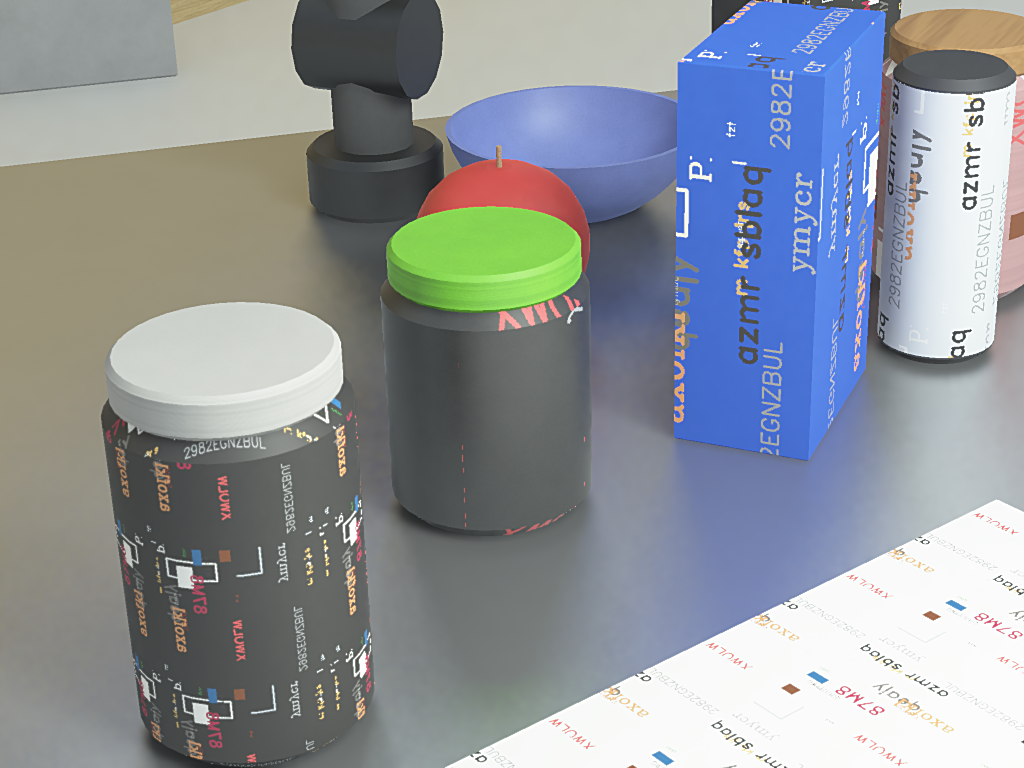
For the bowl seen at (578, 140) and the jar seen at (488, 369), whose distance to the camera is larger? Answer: The bowl lies farther out.
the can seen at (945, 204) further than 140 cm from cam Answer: no
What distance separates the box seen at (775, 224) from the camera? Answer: Looks like 78.0 cm.
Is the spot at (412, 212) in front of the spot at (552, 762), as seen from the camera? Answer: no
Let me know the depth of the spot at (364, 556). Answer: That's 64.5 cm.
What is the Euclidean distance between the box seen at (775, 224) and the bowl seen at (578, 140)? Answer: Straight line: 37.0 cm.
